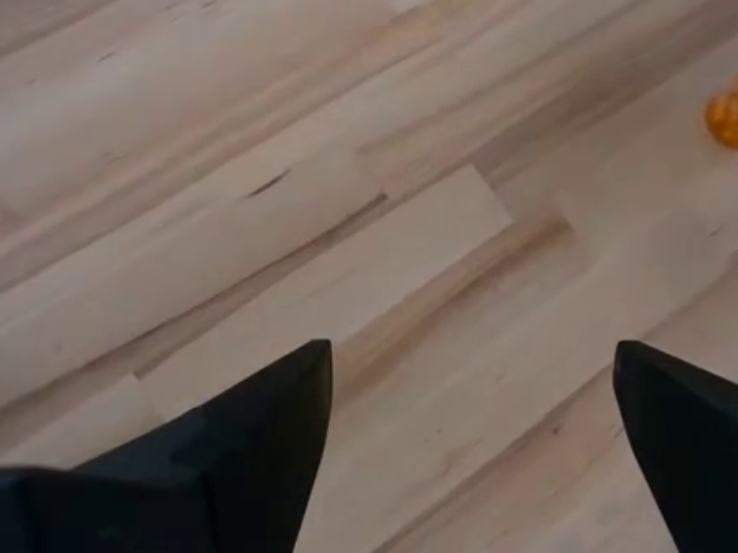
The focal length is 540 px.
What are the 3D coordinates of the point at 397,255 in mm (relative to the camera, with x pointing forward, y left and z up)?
(289, -16, 12)

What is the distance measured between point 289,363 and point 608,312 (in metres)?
0.240

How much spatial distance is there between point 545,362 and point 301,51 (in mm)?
221

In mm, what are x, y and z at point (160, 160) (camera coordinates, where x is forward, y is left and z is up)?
(297, 109, 61)

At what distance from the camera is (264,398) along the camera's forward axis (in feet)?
0.256

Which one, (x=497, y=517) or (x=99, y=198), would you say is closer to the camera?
(x=497, y=517)

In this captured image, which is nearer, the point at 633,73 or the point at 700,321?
the point at 700,321

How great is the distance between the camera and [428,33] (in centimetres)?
31.1

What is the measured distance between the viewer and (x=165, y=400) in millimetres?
276

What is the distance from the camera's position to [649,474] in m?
0.088

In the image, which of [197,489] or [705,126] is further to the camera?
[705,126]

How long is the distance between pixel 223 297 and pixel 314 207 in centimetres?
6.6

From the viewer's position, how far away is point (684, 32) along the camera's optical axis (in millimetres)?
314

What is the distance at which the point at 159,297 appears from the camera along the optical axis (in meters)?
0.284

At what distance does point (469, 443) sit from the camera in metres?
0.272

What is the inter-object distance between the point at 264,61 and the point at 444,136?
10.9 cm

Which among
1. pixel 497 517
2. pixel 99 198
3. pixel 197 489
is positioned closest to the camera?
pixel 197 489

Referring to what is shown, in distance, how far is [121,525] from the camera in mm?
47

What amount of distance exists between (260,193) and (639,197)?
0.215m

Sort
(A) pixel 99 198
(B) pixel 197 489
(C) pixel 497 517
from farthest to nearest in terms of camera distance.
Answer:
1. (A) pixel 99 198
2. (C) pixel 497 517
3. (B) pixel 197 489

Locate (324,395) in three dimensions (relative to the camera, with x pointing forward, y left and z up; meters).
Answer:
(0.101, 0.008, -0.022)

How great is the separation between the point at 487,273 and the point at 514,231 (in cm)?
2.8

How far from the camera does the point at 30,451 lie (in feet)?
0.892
